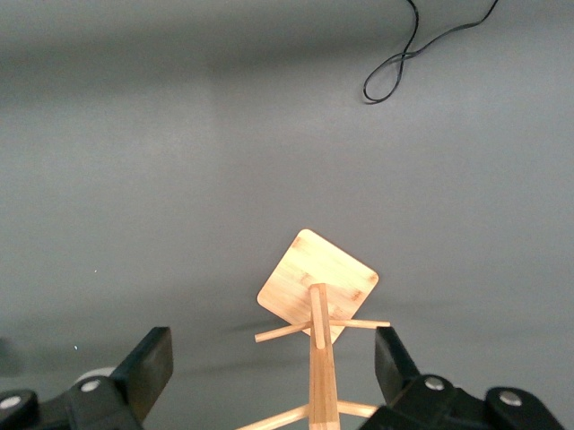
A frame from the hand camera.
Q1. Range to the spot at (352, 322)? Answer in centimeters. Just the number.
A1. 47.3

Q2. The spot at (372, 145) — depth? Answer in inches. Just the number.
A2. 22.8

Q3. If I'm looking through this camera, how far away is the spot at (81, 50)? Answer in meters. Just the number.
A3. 0.581

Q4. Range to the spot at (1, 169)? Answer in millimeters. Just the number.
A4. 618

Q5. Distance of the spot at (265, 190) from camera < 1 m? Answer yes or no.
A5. yes

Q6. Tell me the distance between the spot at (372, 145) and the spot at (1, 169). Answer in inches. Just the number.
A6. 25.9

